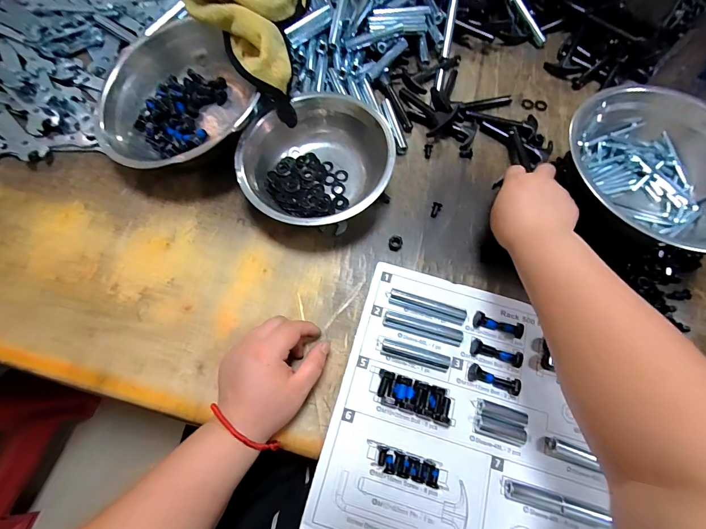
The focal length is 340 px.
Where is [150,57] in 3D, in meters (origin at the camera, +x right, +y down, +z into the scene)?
(-0.277, -0.282, 0.464)

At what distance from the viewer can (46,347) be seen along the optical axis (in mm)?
365

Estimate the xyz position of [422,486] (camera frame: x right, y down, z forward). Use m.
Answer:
(0.068, 0.216, 0.332)

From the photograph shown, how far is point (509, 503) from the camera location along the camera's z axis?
1.087 feet

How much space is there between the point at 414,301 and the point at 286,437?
20.0 centimetres

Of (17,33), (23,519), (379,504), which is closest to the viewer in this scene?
(379,504)

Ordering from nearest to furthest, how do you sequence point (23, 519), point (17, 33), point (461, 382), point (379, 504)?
point (379, 504), point (461, 382), point (17, 33), point (23, 519)

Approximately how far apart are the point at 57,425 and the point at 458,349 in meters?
1.082

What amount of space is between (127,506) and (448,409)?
28.9 cm

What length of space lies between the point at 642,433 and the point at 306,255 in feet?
1.113

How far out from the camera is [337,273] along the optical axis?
41.4 centimetres

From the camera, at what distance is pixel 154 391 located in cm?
35.2

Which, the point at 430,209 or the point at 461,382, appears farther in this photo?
the point at 430,209

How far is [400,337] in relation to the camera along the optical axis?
0.385 metres

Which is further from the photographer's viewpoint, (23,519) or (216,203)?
(23,519)

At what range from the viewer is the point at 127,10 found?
1.820 ft

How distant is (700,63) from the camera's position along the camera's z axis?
0.455 m

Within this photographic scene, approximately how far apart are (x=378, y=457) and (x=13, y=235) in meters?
0.503

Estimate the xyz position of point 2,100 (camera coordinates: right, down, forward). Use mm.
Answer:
(-495, -231, 481)

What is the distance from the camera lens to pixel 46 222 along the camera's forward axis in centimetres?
42.8

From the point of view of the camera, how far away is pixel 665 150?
423 millimetres

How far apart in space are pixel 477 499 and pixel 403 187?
360mm

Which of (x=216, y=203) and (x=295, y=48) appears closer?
(x=216, y=203)
